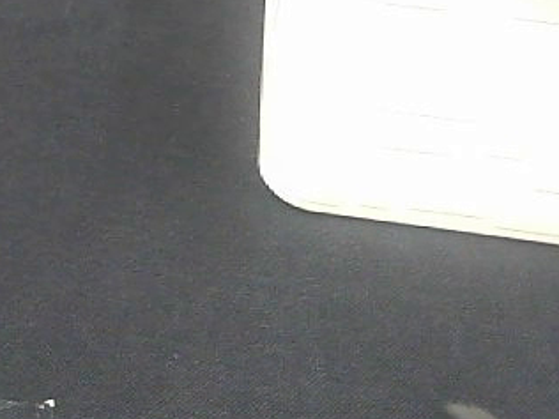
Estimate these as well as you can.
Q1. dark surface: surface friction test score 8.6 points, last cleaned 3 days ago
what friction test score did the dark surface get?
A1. 8.6 points

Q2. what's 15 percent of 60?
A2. it's 9

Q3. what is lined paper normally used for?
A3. it's normally used for writing notes on.

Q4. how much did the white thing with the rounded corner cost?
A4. i can't tell its price from the photo.

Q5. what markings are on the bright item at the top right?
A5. faint thin lines

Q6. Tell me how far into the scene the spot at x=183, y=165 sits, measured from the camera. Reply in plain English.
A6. About 488mm.

